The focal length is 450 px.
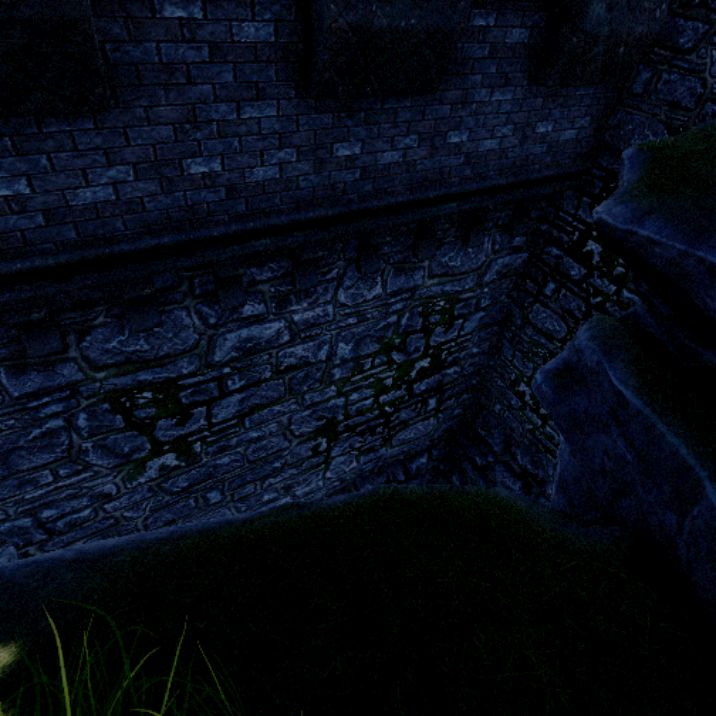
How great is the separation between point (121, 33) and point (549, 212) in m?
6.93

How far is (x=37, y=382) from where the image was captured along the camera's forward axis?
5.34m

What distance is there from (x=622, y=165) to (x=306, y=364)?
16.7ft

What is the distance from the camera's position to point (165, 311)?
5.51 meters

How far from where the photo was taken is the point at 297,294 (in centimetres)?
636

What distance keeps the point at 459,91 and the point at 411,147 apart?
31.0 inches

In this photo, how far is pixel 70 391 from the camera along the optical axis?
563 cm

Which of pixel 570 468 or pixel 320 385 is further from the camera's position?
pixel 320 385

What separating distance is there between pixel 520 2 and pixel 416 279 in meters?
3.89

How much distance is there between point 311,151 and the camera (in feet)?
14.7

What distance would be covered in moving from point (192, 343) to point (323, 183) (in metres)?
2.75

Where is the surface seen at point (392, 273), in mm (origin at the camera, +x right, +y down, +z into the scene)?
(552, -1342, 7025)

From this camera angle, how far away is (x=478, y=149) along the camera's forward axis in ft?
18.1

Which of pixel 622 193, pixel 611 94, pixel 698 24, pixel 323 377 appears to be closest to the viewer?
pixel 622 193

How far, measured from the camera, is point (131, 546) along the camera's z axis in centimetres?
320

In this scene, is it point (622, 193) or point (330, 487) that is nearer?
point (622, 193)

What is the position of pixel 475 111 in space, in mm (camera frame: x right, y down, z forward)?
(1386, -2915, 5106)

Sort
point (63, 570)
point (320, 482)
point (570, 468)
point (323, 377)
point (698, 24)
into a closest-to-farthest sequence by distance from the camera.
point (63, 570) → point (570, 468) → point (698, 24) → point (323, 377) → point (320, 482)

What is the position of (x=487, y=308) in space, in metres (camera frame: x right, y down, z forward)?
(2.65, -1.02, 9.11)

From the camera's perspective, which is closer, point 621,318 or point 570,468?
point 621,318

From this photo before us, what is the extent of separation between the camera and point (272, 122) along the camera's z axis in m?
4.10

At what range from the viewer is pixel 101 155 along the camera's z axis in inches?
143

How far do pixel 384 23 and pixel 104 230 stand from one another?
2994 mm
